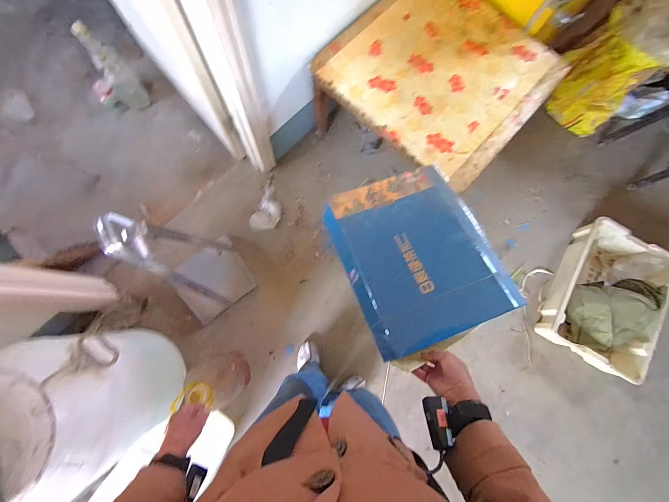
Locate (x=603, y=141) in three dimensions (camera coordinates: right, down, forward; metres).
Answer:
(1.376, -0.560, 1.472)

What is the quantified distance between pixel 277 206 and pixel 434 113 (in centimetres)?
73.3

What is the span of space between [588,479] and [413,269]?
147.3cm

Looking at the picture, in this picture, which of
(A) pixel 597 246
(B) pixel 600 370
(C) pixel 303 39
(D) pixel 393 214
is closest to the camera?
(D) pixel 393 214

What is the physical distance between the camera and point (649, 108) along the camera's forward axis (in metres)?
1.54

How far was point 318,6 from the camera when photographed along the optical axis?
0.91m

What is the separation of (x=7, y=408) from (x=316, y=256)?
3.129ft

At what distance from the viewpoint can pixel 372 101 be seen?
3.137 ft

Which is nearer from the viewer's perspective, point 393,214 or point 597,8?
point 393,214

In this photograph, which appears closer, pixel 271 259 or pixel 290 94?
pixel 290 94

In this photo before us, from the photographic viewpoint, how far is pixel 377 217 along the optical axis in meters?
0.61

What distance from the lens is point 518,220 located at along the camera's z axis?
1364 mm

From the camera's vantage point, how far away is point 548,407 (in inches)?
49.21

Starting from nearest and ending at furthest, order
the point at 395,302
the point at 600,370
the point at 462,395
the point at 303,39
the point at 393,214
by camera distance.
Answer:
the point at 462,395 → the point at 395,302 → the point at 393,214 → the point at 303,39 → the point at 600,370

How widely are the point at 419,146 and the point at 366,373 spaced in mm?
917

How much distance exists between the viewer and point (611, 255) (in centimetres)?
133.3

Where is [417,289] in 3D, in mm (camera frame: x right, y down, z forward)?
(159, 74, 553)

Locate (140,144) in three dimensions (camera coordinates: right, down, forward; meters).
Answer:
(-1.005, -0.549, 1.486)

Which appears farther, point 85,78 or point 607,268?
point 85,78

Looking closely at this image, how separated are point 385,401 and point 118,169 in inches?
65.35

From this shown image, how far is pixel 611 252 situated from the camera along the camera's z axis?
132.9 cm

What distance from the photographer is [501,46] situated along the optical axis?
1097mm

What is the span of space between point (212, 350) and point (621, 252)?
1.84 m
